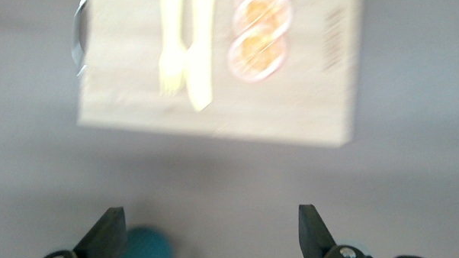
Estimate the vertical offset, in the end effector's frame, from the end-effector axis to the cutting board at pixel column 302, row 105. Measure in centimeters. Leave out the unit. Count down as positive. -3.6
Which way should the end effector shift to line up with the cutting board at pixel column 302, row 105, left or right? right
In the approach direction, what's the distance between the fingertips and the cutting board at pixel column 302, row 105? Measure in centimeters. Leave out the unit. 18.5
